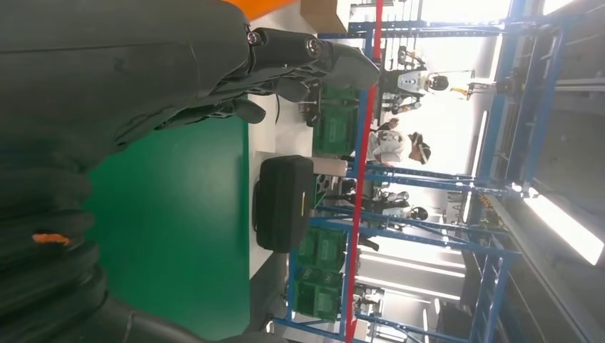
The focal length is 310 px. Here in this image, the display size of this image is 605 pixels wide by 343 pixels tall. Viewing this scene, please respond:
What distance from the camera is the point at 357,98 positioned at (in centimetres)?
237.4

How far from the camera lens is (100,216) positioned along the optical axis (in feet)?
1.258
